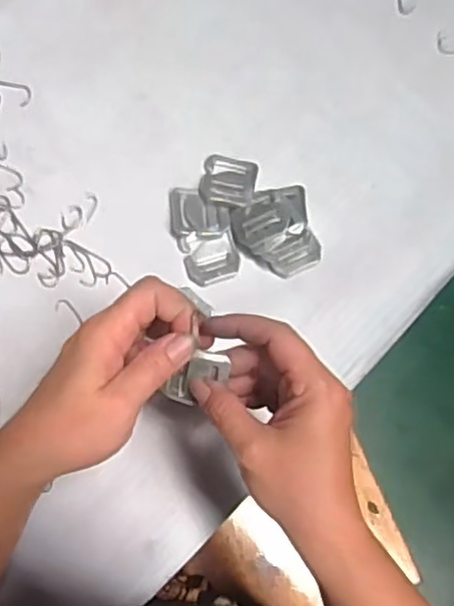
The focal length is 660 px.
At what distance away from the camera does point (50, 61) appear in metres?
0.510

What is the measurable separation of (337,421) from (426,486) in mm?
1192

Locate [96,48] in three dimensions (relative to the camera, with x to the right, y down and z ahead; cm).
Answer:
(-9.8, -18.1, 51.9)

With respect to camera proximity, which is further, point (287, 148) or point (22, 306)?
point (287, 148)

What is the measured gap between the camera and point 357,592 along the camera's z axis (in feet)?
1.039

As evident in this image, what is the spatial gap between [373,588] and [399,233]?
0.284 m

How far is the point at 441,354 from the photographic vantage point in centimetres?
142.8

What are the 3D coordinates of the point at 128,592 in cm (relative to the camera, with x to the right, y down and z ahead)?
(-6.8, 20.3, 42.8)

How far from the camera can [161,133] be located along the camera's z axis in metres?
0.514

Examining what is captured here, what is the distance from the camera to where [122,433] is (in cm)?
32.1

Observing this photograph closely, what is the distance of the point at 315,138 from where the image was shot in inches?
20.86

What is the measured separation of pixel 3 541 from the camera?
311mm

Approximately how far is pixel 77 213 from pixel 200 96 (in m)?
0.128

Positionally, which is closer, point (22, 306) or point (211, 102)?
point (22, 306)

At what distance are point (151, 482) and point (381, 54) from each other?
368 mm

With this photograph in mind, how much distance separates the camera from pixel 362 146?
53.6 centimetres

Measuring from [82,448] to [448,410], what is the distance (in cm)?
124.8

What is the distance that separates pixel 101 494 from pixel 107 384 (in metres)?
0.160

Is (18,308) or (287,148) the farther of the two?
(287,148)

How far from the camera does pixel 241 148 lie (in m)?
0.519

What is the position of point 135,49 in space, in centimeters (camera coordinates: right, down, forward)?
(-7.0, -18.1, 52.4)
